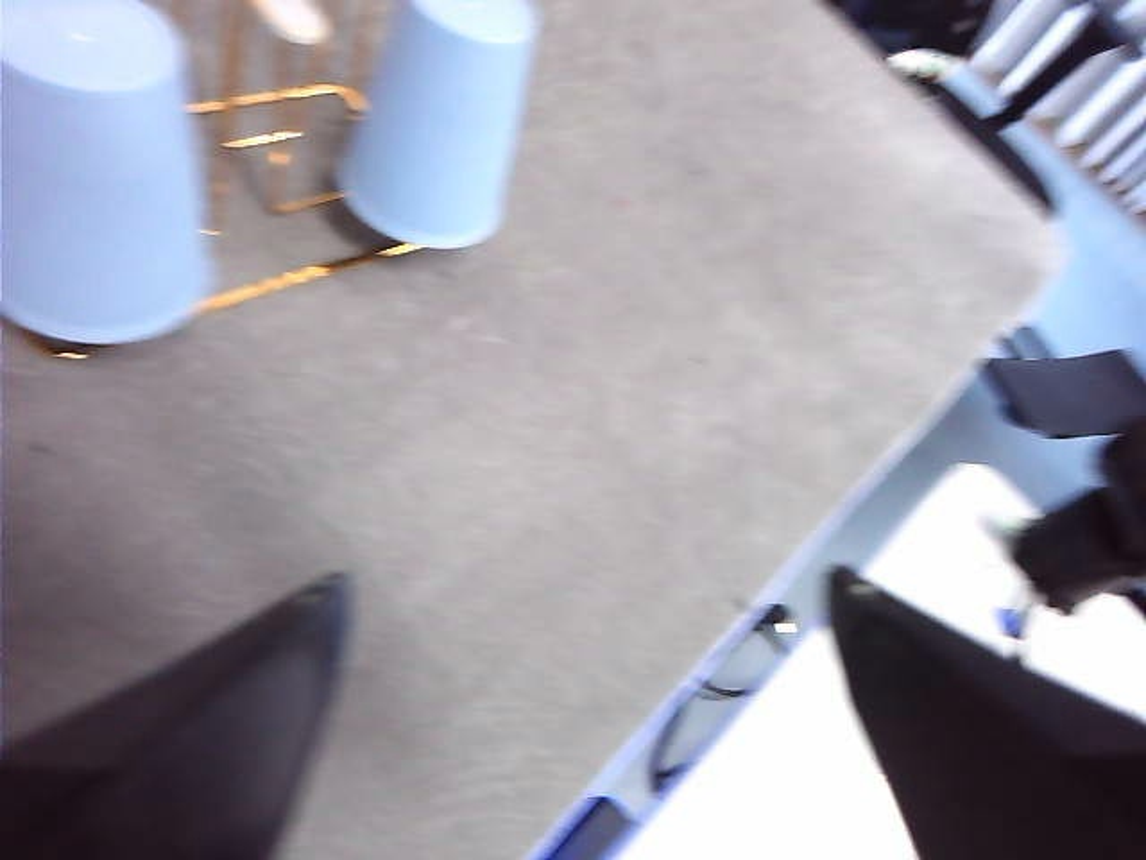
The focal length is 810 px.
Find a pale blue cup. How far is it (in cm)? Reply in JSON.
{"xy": [427, 165], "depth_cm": 37.8}
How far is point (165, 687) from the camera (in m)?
0.092
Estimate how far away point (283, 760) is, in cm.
11.0
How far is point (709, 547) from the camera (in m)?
0.436
